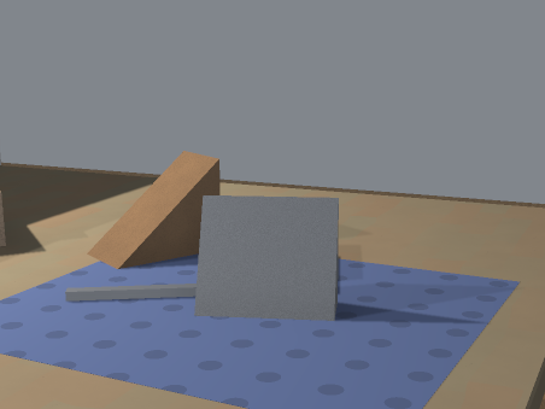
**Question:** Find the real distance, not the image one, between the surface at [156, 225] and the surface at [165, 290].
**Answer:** 13 centimeters

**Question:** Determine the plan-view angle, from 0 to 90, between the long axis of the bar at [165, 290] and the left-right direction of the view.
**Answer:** 5 degrees

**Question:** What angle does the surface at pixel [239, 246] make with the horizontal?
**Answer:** 63 degrees

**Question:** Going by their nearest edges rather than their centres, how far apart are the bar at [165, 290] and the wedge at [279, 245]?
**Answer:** 1 centimeter

